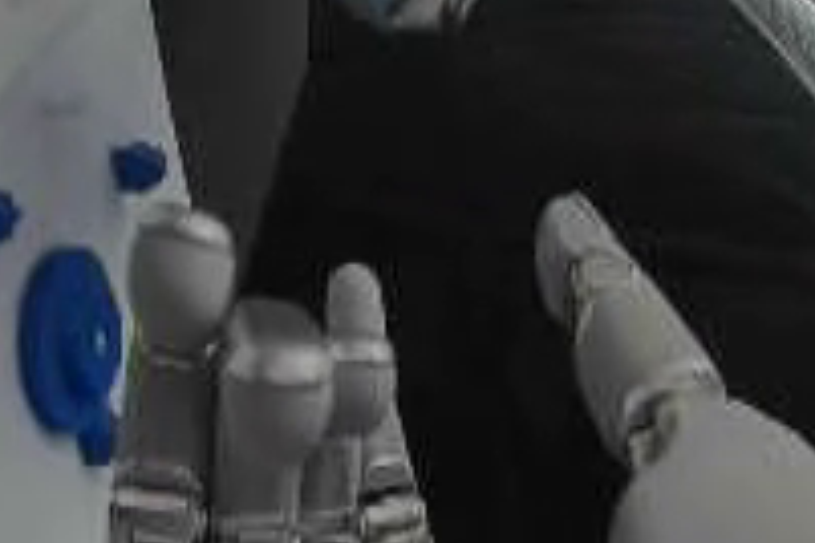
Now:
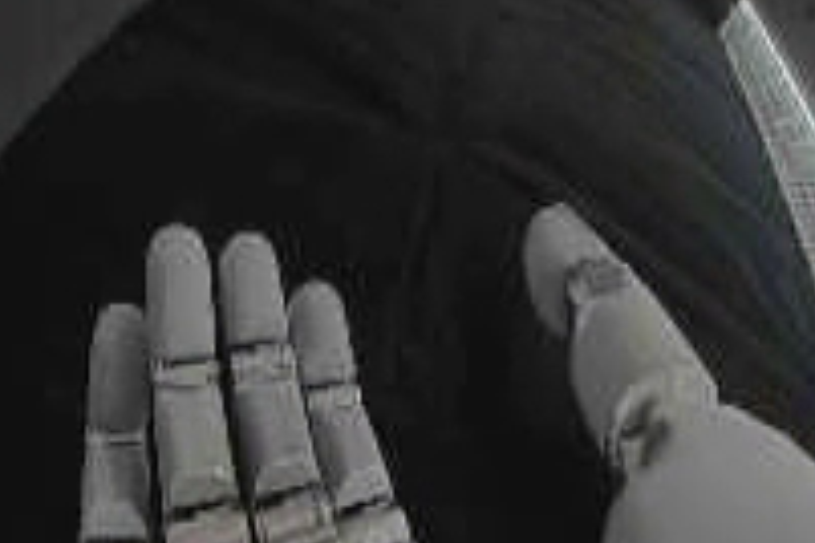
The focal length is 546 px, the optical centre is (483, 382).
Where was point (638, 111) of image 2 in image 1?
[647, 92]
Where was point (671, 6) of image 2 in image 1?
out of view
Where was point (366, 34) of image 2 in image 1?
[383, 173]
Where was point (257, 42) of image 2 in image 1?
[291, 240]
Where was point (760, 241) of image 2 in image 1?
[798, 152]
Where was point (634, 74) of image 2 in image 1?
[631, 55]
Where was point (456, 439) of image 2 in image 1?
[588, 528]
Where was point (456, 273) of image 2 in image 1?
[540, 369]
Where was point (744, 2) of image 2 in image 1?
out of view
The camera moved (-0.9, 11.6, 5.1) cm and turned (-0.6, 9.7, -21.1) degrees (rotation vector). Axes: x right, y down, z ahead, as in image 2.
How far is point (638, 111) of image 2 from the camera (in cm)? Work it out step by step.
Match in image 1: (647, 92)
Lens distortion: too large to triangulate
Depth by eye ≈ 149.4 cm
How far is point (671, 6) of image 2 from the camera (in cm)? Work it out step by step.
Match in image 1: out of view, so can't triangulate
Depth by eye ≈ 228.0 cm
